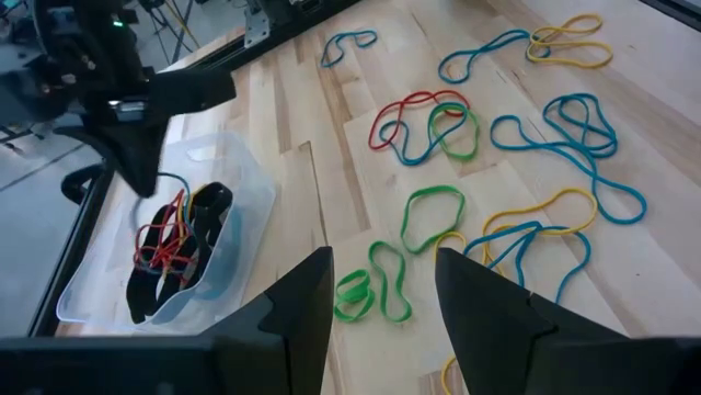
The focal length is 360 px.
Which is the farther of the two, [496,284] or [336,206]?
[336,206]

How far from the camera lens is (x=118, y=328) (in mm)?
379

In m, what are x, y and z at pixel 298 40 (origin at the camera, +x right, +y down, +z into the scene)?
(-0.092, -0.269, 0.592)

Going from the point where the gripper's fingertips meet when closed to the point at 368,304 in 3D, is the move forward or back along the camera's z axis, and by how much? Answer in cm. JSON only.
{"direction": "forward", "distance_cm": 16.7}

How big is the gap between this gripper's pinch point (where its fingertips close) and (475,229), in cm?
19.0

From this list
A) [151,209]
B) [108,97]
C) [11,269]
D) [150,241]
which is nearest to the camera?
[108,97]

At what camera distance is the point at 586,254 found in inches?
9.26

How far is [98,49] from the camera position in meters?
0.238

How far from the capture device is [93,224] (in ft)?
1.713

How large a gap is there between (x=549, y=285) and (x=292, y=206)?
0.806ft

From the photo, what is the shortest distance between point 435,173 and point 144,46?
4.252 m

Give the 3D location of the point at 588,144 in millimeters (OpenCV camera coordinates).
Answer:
(187, -45, 279)

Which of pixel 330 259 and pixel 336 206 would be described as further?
pixel 336 206

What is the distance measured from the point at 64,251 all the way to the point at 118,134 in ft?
1.075

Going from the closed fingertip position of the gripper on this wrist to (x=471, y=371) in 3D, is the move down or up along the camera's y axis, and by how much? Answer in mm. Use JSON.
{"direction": "down", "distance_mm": 20}

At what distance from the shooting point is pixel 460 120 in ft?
1.143

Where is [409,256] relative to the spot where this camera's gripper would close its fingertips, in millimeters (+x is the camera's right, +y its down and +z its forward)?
(35, 26, 179)

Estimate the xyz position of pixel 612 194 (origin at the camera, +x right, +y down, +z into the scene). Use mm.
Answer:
(185, -4, 251)

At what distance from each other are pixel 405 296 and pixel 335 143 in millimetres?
203

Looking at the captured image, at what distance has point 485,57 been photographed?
38.4 centimetres

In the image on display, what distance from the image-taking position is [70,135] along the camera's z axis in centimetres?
26.9

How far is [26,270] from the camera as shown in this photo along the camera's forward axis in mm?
2322

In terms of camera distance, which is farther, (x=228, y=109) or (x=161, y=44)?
(x=161, y=44)

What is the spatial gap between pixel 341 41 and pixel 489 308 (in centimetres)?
53.0

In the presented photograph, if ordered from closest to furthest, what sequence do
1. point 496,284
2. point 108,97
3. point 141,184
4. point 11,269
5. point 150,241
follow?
point 496,284
point 108,97
point 141,184
point 150,241
point 11,269

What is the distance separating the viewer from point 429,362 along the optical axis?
23.8cm

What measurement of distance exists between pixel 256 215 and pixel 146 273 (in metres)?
0.122
